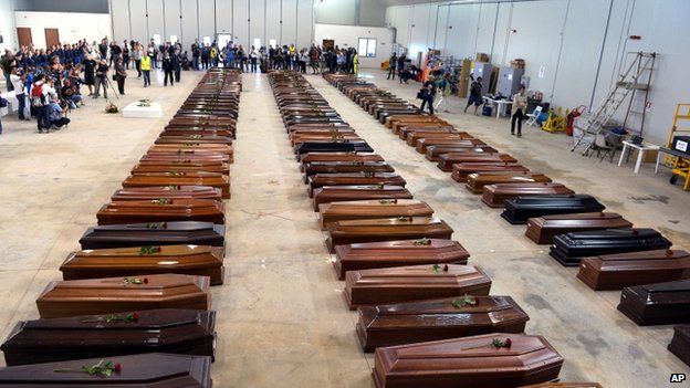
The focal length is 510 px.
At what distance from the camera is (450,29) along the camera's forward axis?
24984mm

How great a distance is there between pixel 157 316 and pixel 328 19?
33795 mm

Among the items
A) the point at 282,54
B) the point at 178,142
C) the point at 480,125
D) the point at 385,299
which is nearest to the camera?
the point at 385,299

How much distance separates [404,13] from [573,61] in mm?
18637

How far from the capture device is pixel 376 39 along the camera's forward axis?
1320 inches

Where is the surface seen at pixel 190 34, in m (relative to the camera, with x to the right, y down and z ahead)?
(-8.84, -9.12, 29.09)

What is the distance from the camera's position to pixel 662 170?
11383 mm

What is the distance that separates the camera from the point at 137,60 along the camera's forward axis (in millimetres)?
22625

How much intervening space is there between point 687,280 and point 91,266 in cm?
636

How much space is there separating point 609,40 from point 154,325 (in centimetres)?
1419

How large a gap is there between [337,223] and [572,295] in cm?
287

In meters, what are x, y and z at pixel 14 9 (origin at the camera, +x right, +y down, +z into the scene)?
(-18.22, -10.19, 28.03)

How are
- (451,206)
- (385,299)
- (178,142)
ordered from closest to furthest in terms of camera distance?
1. (385,299)
2. (451,206)
3. (178,142)

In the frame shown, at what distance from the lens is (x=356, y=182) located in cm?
814

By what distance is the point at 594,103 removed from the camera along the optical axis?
14445 millimetres

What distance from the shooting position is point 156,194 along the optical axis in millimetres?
6973

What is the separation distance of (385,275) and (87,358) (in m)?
2.72

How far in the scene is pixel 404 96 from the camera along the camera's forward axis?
2164cm

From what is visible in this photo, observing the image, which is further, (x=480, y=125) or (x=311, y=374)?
(x=480, y=125)

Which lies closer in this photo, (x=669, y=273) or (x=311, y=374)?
(x=311, y=374)

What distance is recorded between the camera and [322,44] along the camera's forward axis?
107 feet

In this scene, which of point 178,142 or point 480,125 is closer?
point 178,142

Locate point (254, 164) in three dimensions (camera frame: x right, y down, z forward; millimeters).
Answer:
(-1823, -604, 10273)
